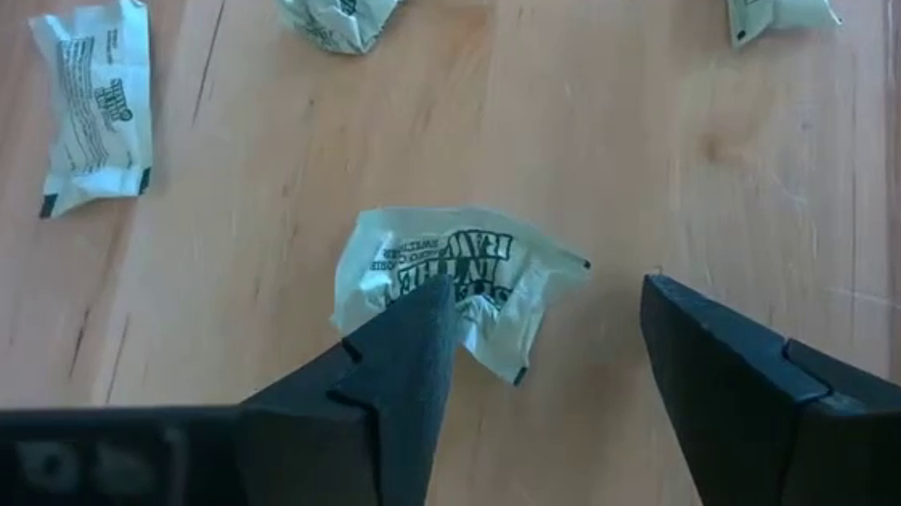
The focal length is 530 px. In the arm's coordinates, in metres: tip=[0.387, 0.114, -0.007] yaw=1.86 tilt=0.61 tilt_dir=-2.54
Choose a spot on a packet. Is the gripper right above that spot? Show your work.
Packet: at (90, 40)
Spot straight below the gripper: (563, 303)
Error right in the picture ≈ -0.128 m
Error up in the picture ≈ 0.072 m
Picture right, in the arm's axes = (cos(yaw), sin(yaw)) = (cos(1.86), sin(1.86)) = (-0.285, 0.958)
Picture up, in the arm's axes = (-sin(yaw), cos(yaw)) = (-0.958, -0.285)
Move = error right × picture right + error up × picture up = -0.128 × (-0.285, 0.958) + 0.072 × (-0.958, -0.285) = (-0.032, -0.143) m
Target = tip + move = (0.387, 0.114) + (-0.032, -0.143) = (0.355, -0.029) m
Length of the move = √((-0.032)² + (-0.143)²) = 0.147 m
Lined up (within 0.02 m)? 0.147 ≥ 0.02, so no
